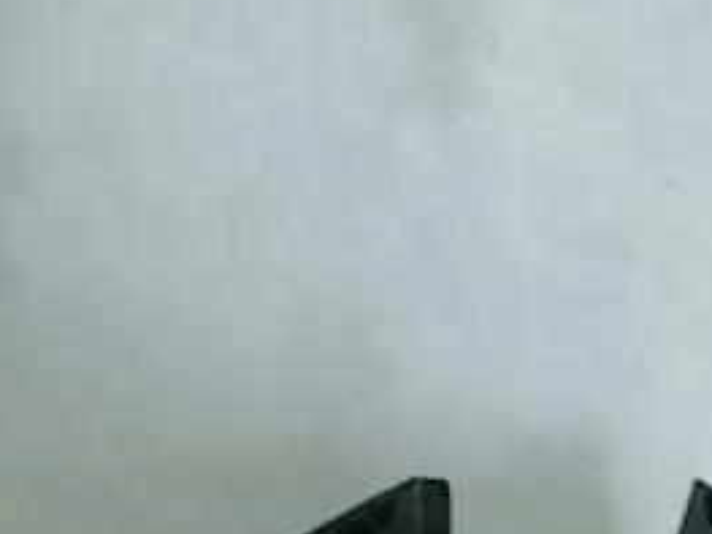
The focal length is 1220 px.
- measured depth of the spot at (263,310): 15 cm
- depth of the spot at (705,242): 15 cm
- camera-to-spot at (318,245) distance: 15 cm
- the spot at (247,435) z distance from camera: 15 cm
